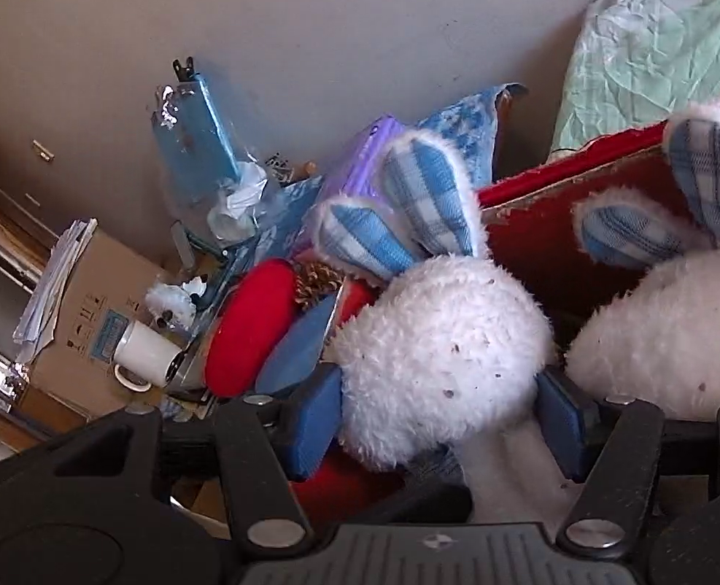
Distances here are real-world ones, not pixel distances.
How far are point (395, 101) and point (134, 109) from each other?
60.4 centimetres

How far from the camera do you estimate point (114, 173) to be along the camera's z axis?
1318 millimetres

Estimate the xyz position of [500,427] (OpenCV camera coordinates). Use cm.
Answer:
(3.3, 3.3, 12.7)

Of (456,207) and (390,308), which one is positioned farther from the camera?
(456,207)

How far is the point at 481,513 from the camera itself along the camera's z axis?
0.140m

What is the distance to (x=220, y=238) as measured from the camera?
91.8 cm

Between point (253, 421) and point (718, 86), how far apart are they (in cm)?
34.7

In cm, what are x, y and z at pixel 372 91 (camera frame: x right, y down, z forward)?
(1.3, -27.7, 71.9)

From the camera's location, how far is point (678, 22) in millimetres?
341

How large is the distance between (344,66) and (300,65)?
0.238 feet

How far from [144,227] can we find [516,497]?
1583 millimetres

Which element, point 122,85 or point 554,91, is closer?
point 554,91

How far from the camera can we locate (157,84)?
904 millimetres

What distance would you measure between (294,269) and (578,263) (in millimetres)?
421

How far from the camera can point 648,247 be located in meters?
0.143

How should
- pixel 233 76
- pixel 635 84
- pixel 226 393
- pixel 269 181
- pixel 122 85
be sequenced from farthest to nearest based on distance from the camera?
1. pixel 122 85
2. pixel 269 181
3. pixel 233 76
4. pixel 226 393
5. pixel 635 84

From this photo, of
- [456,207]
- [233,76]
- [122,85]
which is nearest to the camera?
[456,207]

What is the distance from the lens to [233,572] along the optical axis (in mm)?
56

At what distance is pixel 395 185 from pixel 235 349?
0.398m

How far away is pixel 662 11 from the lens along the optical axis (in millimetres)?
363

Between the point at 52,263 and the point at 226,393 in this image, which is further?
the point at 52,263

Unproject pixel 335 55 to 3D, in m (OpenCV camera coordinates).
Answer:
(-0.040, -0.318, 0.692)

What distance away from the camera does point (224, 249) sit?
3.051 feet
